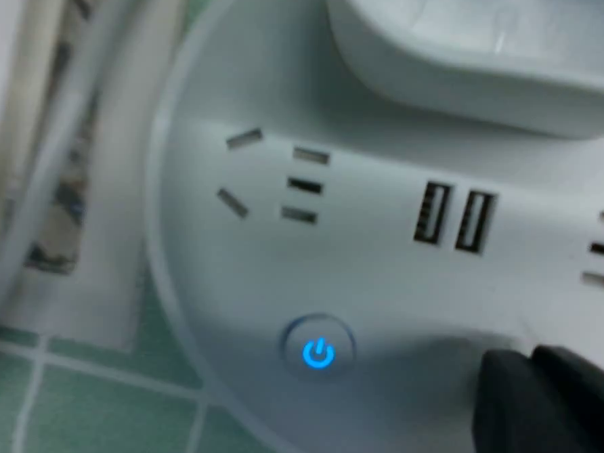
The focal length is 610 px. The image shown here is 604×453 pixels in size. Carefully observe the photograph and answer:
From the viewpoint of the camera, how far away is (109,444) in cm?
17.0

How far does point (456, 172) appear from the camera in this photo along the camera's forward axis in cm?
12.5

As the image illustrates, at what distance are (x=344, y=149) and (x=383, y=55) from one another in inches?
1.91

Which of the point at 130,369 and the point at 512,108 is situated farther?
the point at 130,369

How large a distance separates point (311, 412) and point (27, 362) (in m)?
0.084

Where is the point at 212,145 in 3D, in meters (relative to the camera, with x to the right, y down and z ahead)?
(-0.018, -0.017, 0.128)

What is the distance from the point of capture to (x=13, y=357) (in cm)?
16.9

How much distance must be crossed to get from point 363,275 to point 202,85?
0.052 meters

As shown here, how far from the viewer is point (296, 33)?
0.401ft

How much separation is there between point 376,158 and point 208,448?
96 mm

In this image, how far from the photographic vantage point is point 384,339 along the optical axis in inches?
5.18

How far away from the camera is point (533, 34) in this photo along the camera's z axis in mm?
125

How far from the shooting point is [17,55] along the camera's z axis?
12.4 cm

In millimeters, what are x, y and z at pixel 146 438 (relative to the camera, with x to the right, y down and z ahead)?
(-43, 59, 169)

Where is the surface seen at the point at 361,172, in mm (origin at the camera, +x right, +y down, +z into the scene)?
(12, -11, 126)

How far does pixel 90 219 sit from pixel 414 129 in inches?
3.38

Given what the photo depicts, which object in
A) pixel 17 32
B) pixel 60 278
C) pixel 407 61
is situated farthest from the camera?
pixel 60 278

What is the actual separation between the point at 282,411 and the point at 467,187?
0.209 ft

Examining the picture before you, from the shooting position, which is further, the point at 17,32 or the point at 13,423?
the point at 13,423

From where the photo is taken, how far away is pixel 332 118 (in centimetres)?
12.5

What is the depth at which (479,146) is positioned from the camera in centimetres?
12.4

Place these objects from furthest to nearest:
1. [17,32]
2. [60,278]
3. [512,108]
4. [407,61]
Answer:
[60,278], [17,32], [512,108], [407,61]

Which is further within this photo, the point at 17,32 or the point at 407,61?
the point at 17,32
